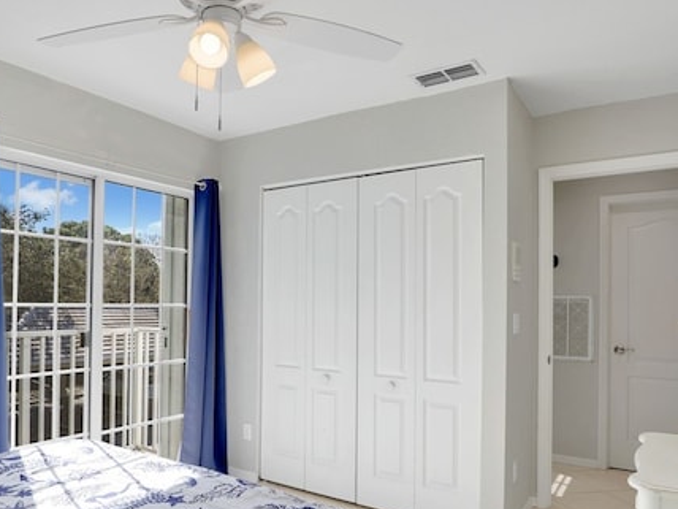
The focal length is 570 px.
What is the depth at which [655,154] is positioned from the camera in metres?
3.59

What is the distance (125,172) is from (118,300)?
2.70 ft

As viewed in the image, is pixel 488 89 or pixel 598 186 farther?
pixel 598 186

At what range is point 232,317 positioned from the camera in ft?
13.8

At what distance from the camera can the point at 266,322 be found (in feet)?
13.3

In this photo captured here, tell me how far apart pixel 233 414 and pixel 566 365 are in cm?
284

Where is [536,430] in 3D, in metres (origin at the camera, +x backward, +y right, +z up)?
(-3.84, 1.30, -1.17)

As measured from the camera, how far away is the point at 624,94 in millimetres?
3568

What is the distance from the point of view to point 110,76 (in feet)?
10.2

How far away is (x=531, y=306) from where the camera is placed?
3.83 metres

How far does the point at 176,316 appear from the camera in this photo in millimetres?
4048

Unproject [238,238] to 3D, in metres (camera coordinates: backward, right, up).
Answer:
(-4.22, -0.76, 0.12)

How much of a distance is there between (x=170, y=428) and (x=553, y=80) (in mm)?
3295

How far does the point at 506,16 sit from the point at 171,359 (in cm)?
296

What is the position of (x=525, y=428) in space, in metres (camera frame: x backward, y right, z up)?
(-3.65, 1.17, -1.11)

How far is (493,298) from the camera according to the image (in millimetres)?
3290

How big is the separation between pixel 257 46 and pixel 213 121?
204 centimetres

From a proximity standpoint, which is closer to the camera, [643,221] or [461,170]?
[461,170]

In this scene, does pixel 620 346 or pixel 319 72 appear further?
pixel 620 346

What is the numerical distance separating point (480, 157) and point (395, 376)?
1393 millimetres

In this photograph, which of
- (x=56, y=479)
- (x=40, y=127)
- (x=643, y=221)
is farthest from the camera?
(x=643, y=221)

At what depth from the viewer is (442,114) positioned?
3496 mm

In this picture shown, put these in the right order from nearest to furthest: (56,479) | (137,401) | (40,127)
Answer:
(56,479), (40,127), (137,401)
